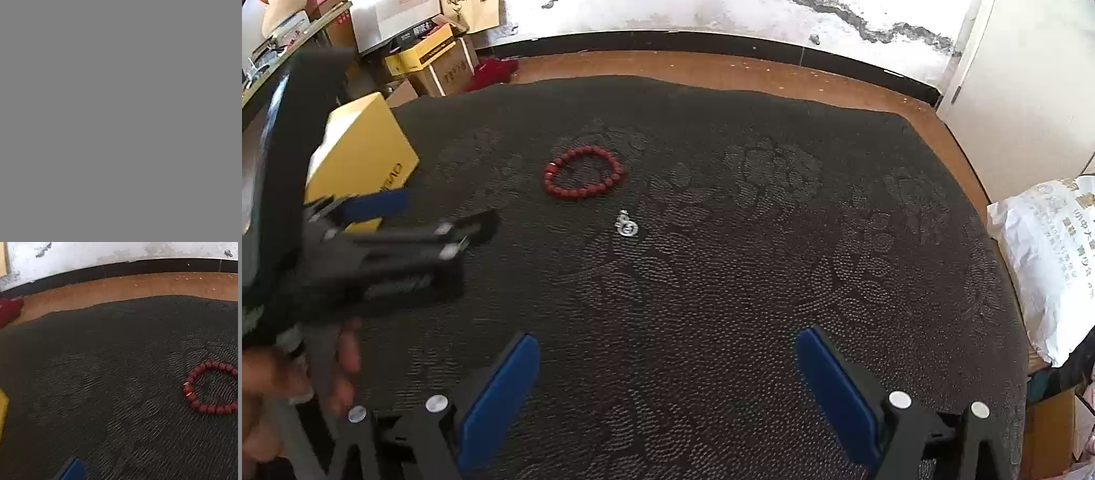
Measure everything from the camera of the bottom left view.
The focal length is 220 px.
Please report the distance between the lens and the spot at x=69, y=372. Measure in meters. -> 0.241
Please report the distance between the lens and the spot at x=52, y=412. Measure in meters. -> 0.209
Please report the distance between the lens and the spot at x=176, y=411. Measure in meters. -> 0.185
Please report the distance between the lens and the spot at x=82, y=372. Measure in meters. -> 0.238
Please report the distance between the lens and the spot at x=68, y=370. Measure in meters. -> 0.243
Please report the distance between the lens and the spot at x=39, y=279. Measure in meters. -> 1.412
